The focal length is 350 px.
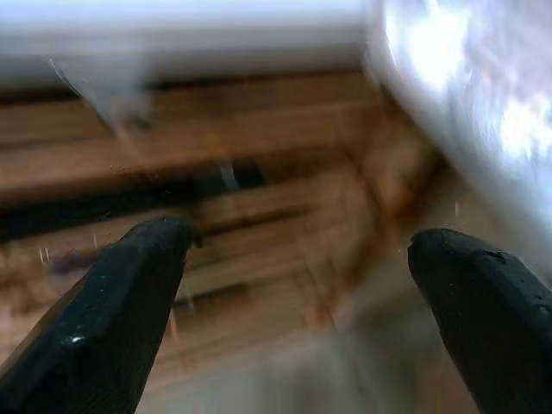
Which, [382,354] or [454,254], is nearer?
[454,254]

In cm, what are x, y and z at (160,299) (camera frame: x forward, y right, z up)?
(7.9, -2.6, -2.2)

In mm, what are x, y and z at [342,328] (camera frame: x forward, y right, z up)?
(859, 163, -309)

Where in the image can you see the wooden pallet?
(241, 172)

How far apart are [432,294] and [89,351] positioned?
0.079 meters

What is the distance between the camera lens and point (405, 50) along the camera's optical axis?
0.218m

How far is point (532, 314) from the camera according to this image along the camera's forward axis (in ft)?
0.198

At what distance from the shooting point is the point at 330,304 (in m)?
0.831

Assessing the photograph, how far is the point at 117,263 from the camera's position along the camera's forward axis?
70 mm

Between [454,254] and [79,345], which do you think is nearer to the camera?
[79,345]

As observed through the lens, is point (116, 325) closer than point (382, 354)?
Yes

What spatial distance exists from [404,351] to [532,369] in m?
0.890

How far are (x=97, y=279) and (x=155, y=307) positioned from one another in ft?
0.051

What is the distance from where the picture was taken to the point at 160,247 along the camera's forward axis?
81 millimetres

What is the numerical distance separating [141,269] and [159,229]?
20 mm

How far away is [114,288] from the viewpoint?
2.49 inches

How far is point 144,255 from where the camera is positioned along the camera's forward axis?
0.242ft

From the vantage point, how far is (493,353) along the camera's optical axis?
0.069 metres
